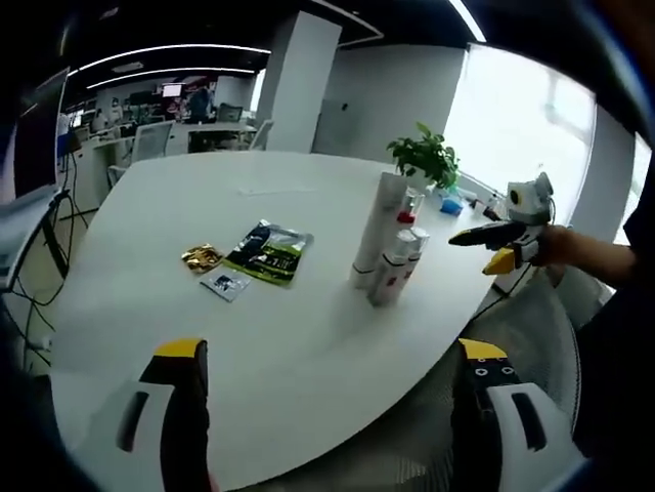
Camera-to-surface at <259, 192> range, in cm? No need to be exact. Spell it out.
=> fifty-nine centimetres
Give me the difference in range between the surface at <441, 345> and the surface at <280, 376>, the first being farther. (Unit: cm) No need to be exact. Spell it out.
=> eight centimetres
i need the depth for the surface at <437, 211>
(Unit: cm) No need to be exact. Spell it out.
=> eighty-seven centimetres
